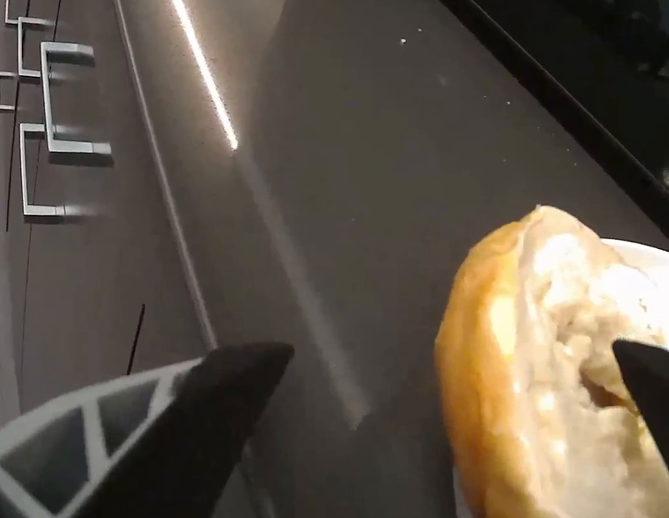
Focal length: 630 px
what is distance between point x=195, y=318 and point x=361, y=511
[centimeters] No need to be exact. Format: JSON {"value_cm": 6}
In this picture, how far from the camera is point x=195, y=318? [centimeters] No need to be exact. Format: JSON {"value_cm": 15}
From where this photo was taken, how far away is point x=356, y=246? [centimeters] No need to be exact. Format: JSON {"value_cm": 18}
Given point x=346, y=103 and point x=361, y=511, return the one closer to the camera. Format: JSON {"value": "point x=361, y=511"}
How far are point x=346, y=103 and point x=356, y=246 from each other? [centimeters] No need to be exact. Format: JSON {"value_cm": 8}
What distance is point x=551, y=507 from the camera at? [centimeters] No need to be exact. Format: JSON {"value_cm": 10}
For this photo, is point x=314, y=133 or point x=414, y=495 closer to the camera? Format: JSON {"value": "point x=414, y=495"}
